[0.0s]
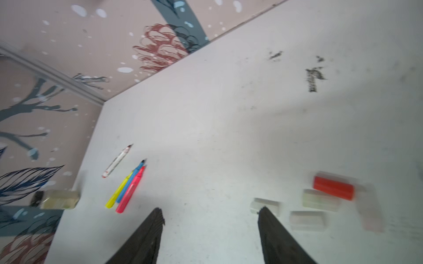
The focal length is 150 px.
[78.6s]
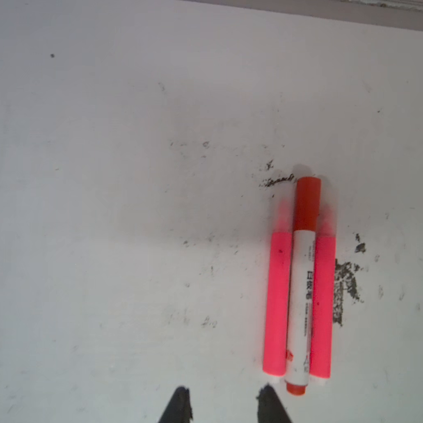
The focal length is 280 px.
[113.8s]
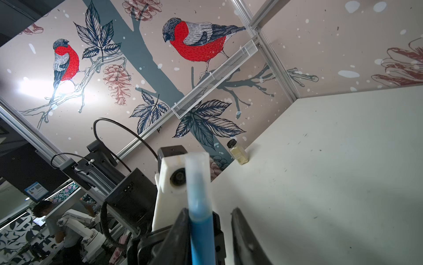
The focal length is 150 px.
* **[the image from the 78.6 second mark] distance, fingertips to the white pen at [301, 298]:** 11 cm
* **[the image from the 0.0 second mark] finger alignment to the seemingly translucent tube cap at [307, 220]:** right 12 cm, down 9 cm
